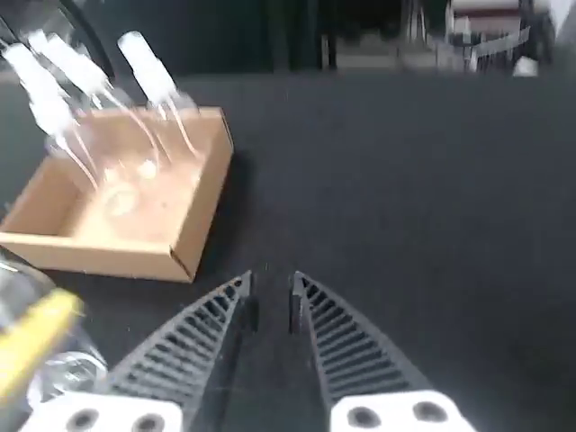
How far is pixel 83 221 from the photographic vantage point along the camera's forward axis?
13.71 inches

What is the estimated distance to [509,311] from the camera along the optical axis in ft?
0.86

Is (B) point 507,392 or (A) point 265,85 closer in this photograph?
(B) point 507,392

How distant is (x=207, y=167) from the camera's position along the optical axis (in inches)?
12.90

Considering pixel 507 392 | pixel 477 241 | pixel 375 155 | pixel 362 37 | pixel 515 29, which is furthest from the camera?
pixel 362 37

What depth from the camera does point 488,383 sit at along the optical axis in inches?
9.65

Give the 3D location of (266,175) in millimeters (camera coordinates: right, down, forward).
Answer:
(-13, -30, 350)

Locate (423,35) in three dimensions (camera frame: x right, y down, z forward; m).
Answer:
(0.443, -0.551, 1.289)

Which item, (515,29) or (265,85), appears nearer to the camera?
(265,85)

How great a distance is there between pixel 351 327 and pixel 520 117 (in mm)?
318

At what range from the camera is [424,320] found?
0.27 meters

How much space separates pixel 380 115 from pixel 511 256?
6.26 inches

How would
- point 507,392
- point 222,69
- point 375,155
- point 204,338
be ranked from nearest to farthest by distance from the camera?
1. point 204,338
2. point 507,392
3. point 375,155
4. point 222,69

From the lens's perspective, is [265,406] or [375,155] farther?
[375,155]

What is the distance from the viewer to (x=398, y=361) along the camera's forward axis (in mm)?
90

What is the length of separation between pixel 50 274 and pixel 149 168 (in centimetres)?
11.8

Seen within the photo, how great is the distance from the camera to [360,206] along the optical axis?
0.32 meters

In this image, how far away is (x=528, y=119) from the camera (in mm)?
337

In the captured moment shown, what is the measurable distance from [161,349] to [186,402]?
0.054 ft

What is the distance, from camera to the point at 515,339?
25.5 centimetres

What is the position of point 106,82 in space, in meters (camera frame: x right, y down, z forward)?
(-0.136, -0.100, 0.318)

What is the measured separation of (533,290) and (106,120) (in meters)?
0.36

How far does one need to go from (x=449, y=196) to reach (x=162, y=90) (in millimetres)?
231
